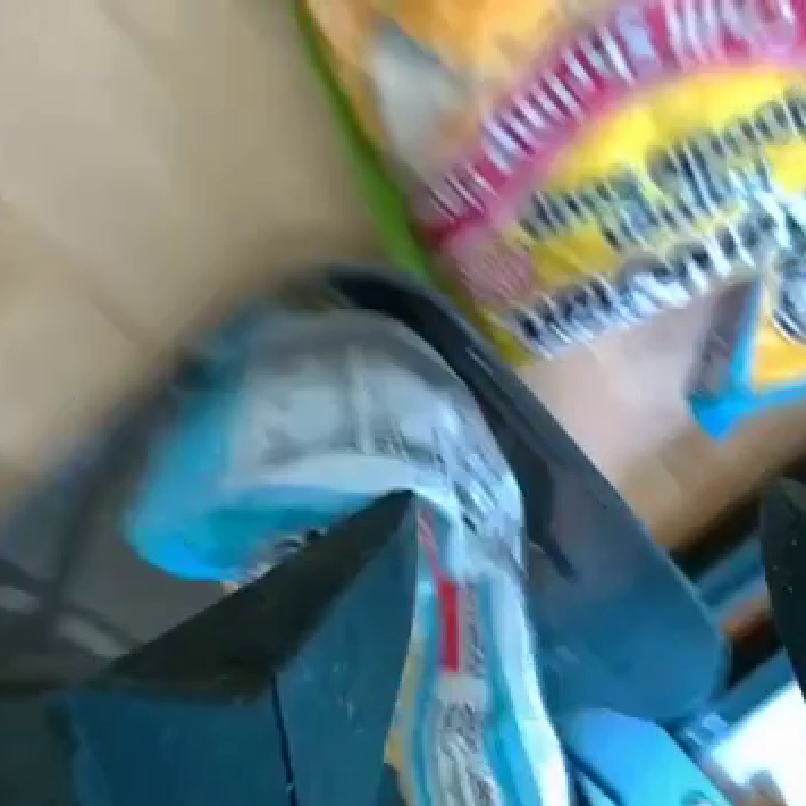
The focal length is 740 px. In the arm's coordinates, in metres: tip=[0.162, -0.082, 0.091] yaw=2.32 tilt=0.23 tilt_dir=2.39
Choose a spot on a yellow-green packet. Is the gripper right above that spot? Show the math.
Yellow-green packet: pixel (693, 182)
Spot straight below the gripper: (470, 362)
Error right in the image ≈ 0.044 m
Error up in the image ≈ 0.047 m
Image right, in the arm's axes = (cos(yaw), sin(yaw)) = (cos(2.32), sin(2.32)) = (-0.681, 0.732)
Image up, in the arm's axes = (-sin(yaw), cos(yaw)) = (-0.732, -0.681)
Move = error right · image right + error up · image up = 0.044 · (-0.681, 0.732) + 0.047 · (-0.732, -0.681) = (-0.064, 0.000) m
New position = tip + move = (0.162, -0.082) + (-0.064, 0.000) = (0.098, -0.082) m
Length of the move = √((-0.064)² + 0.000²) = 0.064 m
Lined up (within 0.02 m)? 0.064 ≥ 0.02, so no
